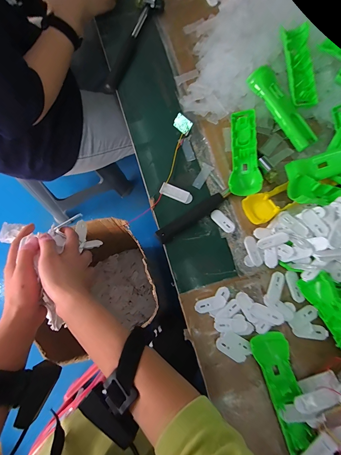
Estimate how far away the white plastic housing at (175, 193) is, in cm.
46.0
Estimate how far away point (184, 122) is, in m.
0.482
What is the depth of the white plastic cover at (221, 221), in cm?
44.0
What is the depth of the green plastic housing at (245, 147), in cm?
45.0
